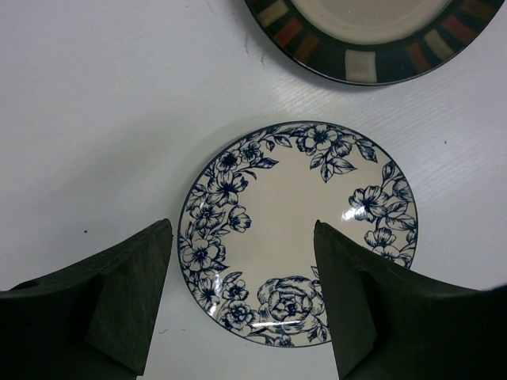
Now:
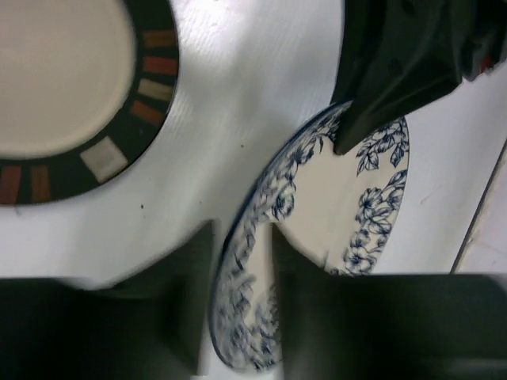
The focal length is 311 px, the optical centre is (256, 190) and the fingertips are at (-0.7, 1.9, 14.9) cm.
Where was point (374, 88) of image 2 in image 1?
out of view
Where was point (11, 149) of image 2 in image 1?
[304, 10]
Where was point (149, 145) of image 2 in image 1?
[400, 82]
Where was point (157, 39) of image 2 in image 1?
[473, 7]
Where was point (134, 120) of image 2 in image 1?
[403, 56]
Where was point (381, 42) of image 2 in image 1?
out of view
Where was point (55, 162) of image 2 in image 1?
[325, 41]
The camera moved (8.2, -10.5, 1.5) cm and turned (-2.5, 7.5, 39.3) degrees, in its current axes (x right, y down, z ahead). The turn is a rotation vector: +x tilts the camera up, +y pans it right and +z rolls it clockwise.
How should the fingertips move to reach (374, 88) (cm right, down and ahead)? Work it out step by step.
Match in image 1: out of view, so can't triangulate
Estimated depth ≈ 15.9 cm
Right of the camera = (x − centre x) × depth ÷ focal length = (374 − 256) × 15.9 ÷ 311 = 6.0 cm
Down from the camera = (y − centre y) × depth ÷ focal length = (88 − 190) × 15.9 ÷ 311 = -5.2 cm
Offset = (right, down, depth) − fingertips = (6.0, -5.2, 15.9) − (-0.7, 1.9, 14.9) = (6.7, -7.1, 1.0) cm
Between the fingers? no
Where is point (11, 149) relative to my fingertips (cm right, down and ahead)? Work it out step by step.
Match in image 1: (304, 10)
Lens distortion: small
Without the rotation = (304, 10) rotated by (2.5, -7.5, -39.3) degrees = (133, 14)
Shift in y = 14 − 149 = -135 px
Pixels from centre = 14 − 190 = -176 px
Depth = (focal length × move down − pixels from centre × move ahead) ÷ shift = (311 × (-10.5) − (-176) × 1.5) ÷ (-135) = (-3265.5 − (-264)) ÷ (-135) = -3001.5 ÷ (-135) = 22.2 cm
Right of the camera ≈ -17.7 cm
Down from the camera ≈ -2.9 cm
Offset = (right, down, depth) − fingertips = (-17.7, -2.9, 22.2) − (-0.7, 1.9, 14.9) = (-17.0, -4.8, 7.3) cm
Between the fingers? no
